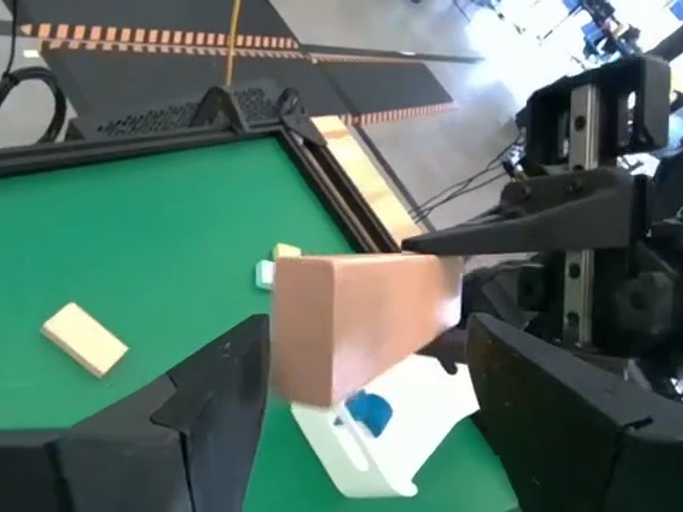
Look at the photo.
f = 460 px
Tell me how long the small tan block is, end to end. 6.1 cm
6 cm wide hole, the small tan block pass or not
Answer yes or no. Yes
